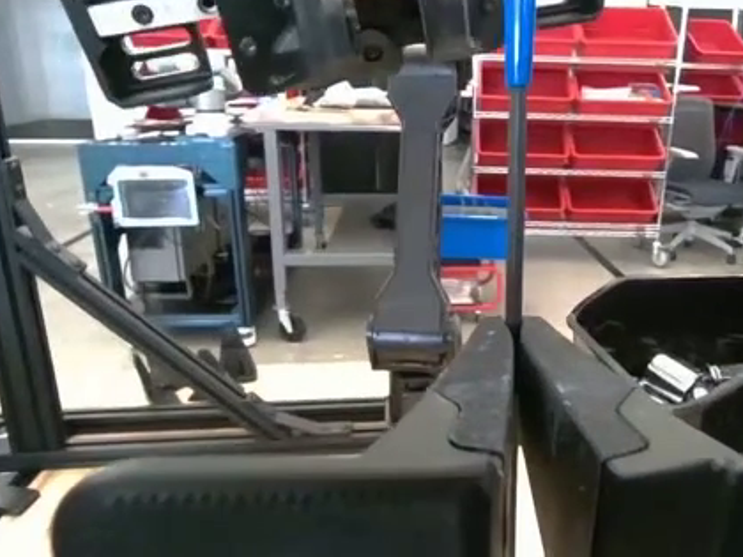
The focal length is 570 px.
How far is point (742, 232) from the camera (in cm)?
371.4
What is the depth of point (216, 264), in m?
2.53
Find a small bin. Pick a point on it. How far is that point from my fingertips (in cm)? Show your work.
Where the fingertips would meet: at (512, 339), depth ~ 10.9 cm
Small bin: at (609, 147), depth ~ 340.0 cm
Ahead = object depth - fingertip depth = 340.0 - 10.9 = 329.1 cm
Right of the fingertips ~ 90.0 cm
Down from the fingertips ~ -58.0 cm
Straight-line distance = sqrt(ahead**2 + right**2 + down**2) = sqrt(329.1**2 + 90.0**2 + (-58.0)**2) = 346.1 cm
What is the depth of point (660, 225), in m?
3.60
